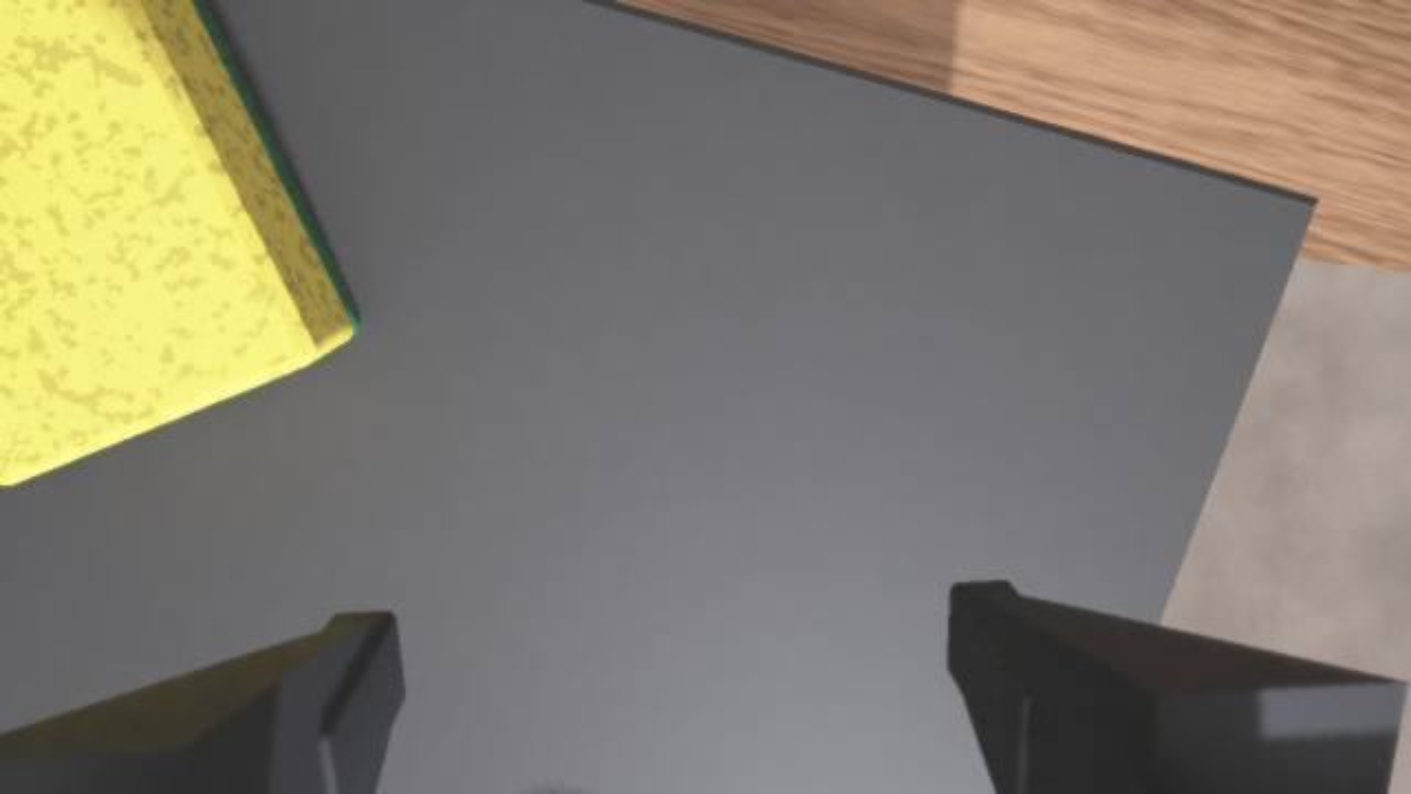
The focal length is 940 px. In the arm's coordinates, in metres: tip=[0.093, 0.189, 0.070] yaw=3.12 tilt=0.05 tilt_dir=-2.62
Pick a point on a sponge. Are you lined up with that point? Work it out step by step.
Sponge: at (142, 230)
Going straight down, the gripper lands at: (654, 461)
Gap right in the image ~ -0.078 m
Gap up in the image ~ 0.052 m
Image right, in the arm's axes = (cos(yaw), sin(yaw)) = (cos(3.12), sin(3.12)) = (-1.000, 0.022)
Image up, in the arm's axes = (-sin(yaw), cos(yaw)) = (-0.022, -1.000)
Move = gap right * image right + gap up * image up = -0.078 * (-1.000, 0.022) + 0.052 * (-0.022, -1.000) = (0.077, -0.054) m
Target = tip + move = (0.093, 0.189) + (0.077, -0.054) = (0.170, 0.135) m
Distance to move = sqrt(0.077**2 + (-0.054)**2) = 0.094 m
Lined up (within 0.02 m)? 0.094 >= 0.02, so no
